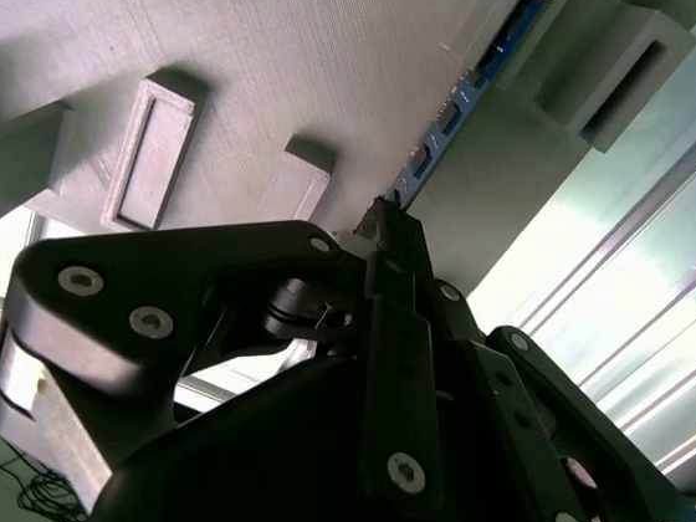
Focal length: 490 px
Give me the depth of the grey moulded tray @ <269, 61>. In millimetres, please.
157

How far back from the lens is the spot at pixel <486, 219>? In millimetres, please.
183

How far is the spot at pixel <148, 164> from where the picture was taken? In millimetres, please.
167

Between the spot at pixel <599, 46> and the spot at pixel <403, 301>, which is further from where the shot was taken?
spot at pixel <599, 46>

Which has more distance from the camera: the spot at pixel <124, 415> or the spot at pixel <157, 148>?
spot at pixel <157, 148>

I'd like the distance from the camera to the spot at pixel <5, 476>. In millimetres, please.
1579

